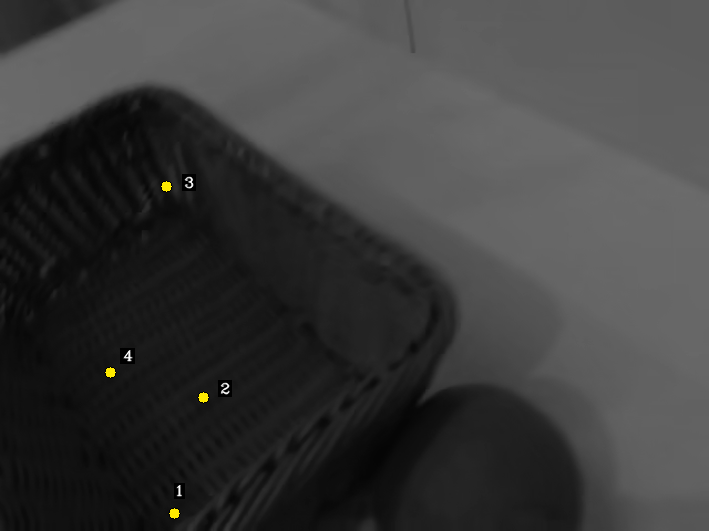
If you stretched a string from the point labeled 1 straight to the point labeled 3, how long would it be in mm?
My estimate is 246 mm.
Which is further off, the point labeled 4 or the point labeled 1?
It's the point labeled 4.
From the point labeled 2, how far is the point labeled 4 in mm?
That's roughly 73 mm.
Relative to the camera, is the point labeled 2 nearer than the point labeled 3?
Yes
